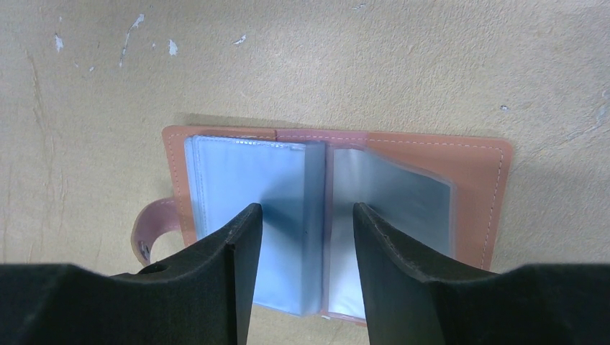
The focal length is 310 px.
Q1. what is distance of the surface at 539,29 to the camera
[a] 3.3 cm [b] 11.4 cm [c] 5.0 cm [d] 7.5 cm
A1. b

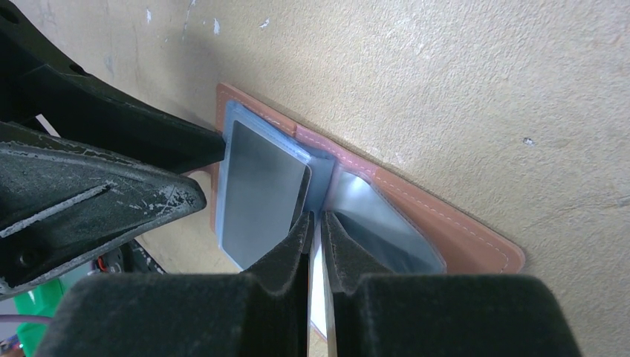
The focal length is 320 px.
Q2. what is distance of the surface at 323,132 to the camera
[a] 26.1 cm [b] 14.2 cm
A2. b

